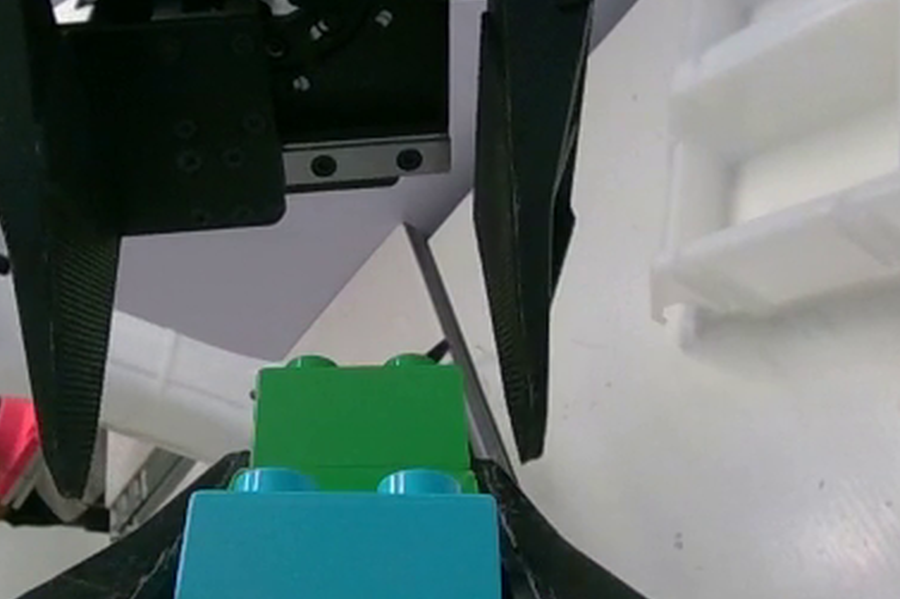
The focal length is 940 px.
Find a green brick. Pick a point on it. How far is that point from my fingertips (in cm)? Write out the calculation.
Where the fingertips would meet: pixel (361, 472), depth ≈ 14.9 cm
Green brick: pixel (347, 425), depth ≈ 13.6 cm
Forward = object depth - fingertip depth = 13.6 - 14.9 = -1.3 cm
Right of the fingertips ≈ -0.2 cm
Down from the fingertips ≈ -0.8 cm
Straight-line distance = √(forward² + right² + down²) = √((-1.3)² + (-0.2)² + (-0.8)²) = 1.5 cm
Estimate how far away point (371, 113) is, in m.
0.215
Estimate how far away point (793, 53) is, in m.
0.470
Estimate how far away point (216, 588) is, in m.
0.091
